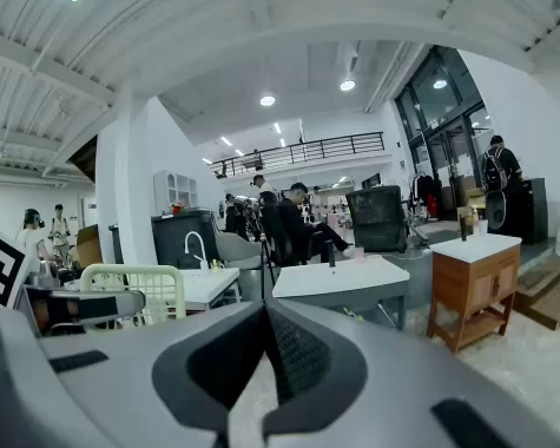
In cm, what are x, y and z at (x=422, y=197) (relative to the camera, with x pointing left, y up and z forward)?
(-436.7, 75.6, 465.7)

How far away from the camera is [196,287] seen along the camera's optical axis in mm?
1040

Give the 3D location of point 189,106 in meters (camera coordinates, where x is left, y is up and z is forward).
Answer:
(3.522, 4.623, 5.646)

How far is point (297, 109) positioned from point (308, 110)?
0.47m

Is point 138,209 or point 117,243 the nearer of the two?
point 138,209

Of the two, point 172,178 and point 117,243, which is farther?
point 172,178

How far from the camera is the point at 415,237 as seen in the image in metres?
3.45

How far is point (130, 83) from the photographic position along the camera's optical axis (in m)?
1.22

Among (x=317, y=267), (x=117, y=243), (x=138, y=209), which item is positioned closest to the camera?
(x=317, y=267)

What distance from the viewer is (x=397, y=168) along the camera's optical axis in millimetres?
5937

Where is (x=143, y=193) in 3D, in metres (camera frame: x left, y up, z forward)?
(1.327, 0.283, 1.433)

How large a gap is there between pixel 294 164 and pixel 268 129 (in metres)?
2.12

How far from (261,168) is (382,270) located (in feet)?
22.55

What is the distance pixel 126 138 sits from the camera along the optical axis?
4.070 ft

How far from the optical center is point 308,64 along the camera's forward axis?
4.57m

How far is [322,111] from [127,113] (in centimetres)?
751.4

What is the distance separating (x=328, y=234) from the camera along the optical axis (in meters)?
2.16

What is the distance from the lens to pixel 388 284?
81.0 centimetres

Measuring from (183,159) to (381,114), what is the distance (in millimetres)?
7327

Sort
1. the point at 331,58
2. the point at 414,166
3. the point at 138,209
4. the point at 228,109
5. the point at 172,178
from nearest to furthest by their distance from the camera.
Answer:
1. the point at 138,209
2. the point at 172,178
3. the point at 331,58
4. the point at 414,166
5. the point at 228,109

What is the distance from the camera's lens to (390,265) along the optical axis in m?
1.00

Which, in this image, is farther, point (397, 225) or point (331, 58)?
point (331, 58)

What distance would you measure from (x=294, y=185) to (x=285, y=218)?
1.461 ft
